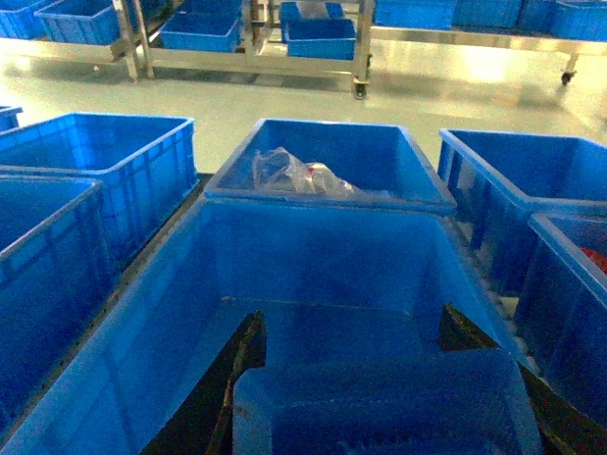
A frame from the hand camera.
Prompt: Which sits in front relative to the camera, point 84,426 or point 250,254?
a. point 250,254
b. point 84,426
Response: b.

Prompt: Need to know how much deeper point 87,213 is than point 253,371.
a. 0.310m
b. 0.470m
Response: b.

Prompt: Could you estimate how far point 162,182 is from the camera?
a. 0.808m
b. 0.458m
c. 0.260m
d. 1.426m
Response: a.

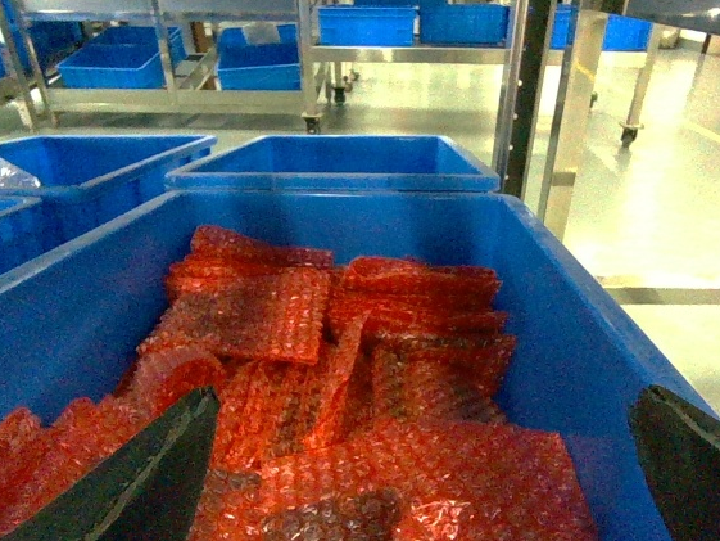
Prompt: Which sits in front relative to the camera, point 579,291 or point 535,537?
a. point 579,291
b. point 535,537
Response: b.

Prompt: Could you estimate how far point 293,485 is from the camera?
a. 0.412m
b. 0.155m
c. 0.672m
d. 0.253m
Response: d.

